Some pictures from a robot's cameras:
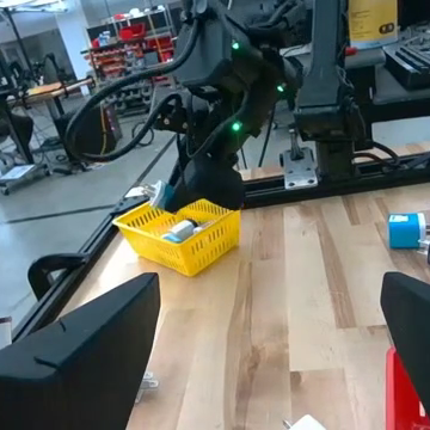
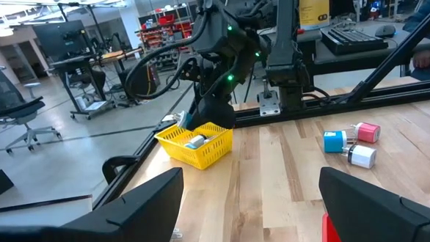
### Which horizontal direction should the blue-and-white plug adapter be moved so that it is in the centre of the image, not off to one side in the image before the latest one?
Left.

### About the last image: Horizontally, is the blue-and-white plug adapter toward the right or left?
Right.

